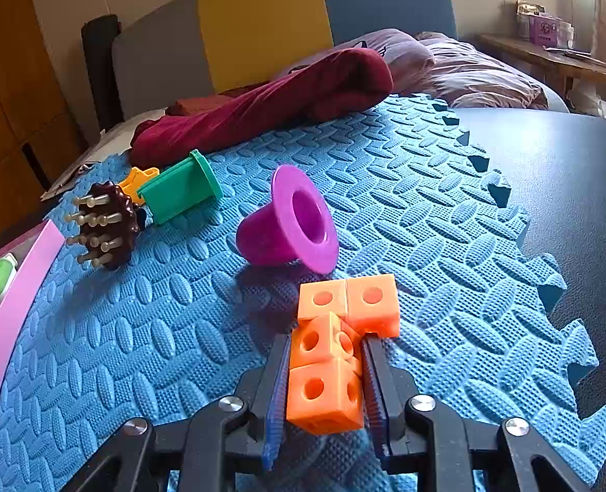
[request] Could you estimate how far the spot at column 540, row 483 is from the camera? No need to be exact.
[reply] The scene depth at the spot at column 540, row 483 is 42 mm.
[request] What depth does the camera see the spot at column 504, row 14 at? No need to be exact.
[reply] From the lens, the spot at column 504, row 14 is about 815 mm away.
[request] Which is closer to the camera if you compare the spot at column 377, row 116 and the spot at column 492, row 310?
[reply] Between the spot at column 377, row 116 and the spot at column 492, row 310, the one more in the foreground is the spot at column 492, row 310.
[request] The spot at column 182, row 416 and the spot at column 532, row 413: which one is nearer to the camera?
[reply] For the spot at column 182, row 416 versus the spot at column 532, row 413, closer to the camera is the spot at column 532, row 413.
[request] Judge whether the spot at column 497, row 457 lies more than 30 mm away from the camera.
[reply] Yes
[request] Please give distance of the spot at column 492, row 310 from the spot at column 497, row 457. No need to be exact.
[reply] In the real scene, the spot at column 492, row 310 and the spot at column 497, row 457 are separated by 83 mm, point to point.
